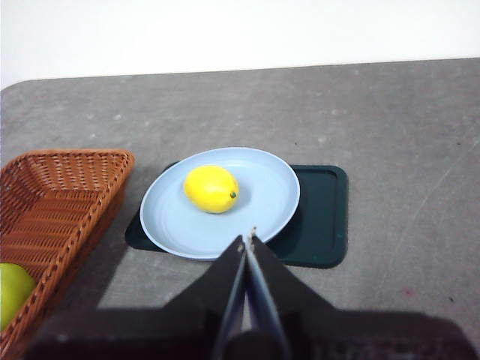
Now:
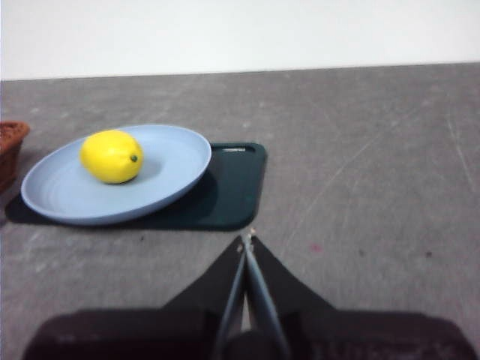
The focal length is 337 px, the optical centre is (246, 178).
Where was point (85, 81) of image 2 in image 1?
[155, 79]
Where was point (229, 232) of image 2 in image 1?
[324, 269]
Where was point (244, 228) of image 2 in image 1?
[337, 266]
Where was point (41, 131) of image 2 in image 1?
[131, 144]
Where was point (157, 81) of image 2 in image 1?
[224, 79]
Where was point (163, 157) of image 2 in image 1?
[252, 184]
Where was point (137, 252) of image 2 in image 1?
hidden
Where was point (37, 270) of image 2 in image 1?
[166, 298]
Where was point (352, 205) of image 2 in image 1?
[440, 244]
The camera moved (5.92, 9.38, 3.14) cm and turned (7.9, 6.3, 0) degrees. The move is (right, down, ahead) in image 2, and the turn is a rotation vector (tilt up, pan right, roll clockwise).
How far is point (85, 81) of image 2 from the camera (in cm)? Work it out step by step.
In image 1: (155, 79)
Lens distortion: small
Without the rotation = (155, 79) rotated by (-7.9, -6.3, 0) degrees = (117, 125)
Disparity in y = 125 - 81 = 44 px
Pixels from centre = 125 - 178 = -53 px
Depth = (focal length × move down - pixels from centre × move ahead) / disparity = (337 × 9.38 - (-53) × 3.14) / 44 = (3161.06 - (-166.42)) / 44 = 3327.48 / 44 = 75.6 cm
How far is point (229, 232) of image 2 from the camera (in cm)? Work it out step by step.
In image 1: (324, 269)
Lens distortion: small
Without the rotation = (324, 269) rotated by (-7.9, -6.3, 0) degrees = (289, 319)
Disparity in y = 319 - 232 = 87 px
Pixels from centre = 319 - 178 = 141 px
Depth = (focal length × move down - pixels from centre × move ahead) / disparity = (337 × 9.38 - 141 × 3.14) / 87 = (3161.06 - 442.74) / 87 = 2718.32 / 87 = 31.2 cm
